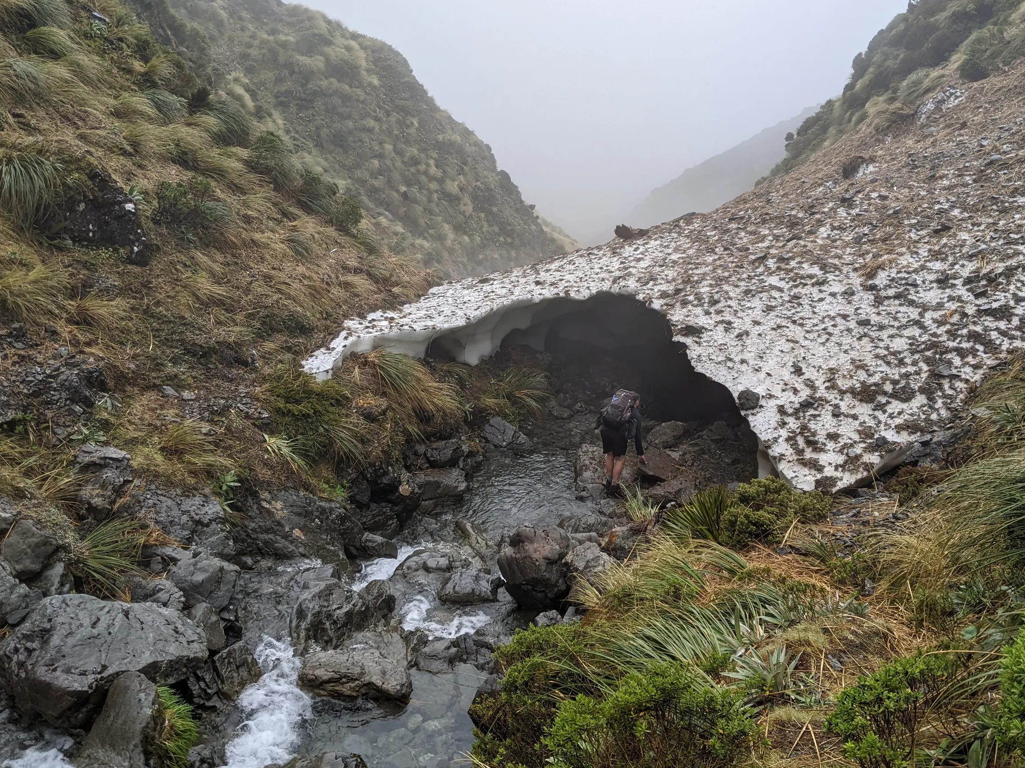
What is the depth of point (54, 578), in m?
4.262
